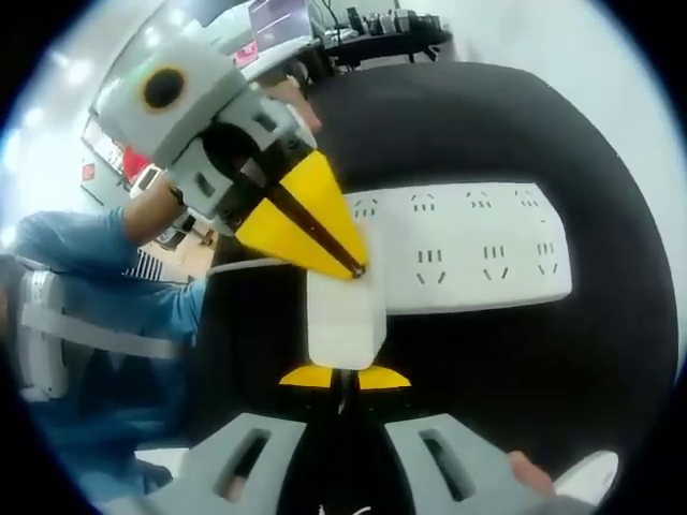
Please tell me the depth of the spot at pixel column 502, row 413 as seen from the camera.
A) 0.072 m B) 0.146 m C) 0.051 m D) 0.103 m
D)
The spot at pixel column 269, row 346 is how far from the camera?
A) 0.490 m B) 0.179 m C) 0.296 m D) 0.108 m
B)
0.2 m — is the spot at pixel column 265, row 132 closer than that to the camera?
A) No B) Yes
B)
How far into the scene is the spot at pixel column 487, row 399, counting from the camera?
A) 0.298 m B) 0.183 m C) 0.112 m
C)
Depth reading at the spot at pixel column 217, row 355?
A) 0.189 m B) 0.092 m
A)
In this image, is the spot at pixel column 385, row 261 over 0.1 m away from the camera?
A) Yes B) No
A)
